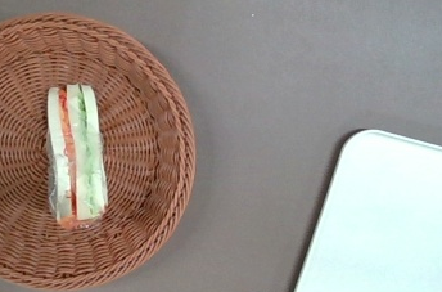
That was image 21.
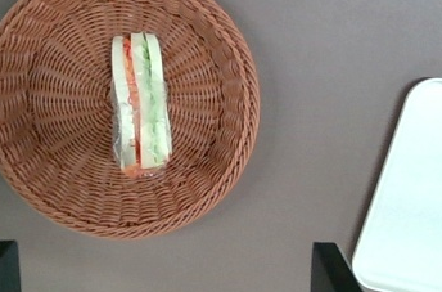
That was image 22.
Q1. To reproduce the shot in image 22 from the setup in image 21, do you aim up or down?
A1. down

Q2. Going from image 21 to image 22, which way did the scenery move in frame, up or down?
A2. up

